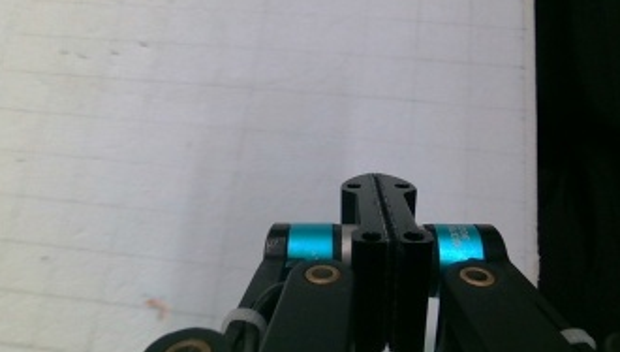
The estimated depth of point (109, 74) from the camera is 0.197 m.
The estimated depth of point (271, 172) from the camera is 0.174 m.
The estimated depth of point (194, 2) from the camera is 0.203 m.
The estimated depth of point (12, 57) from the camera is 0.206 m.
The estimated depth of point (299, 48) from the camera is 0.190 m.
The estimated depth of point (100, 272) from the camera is 0.170 m.
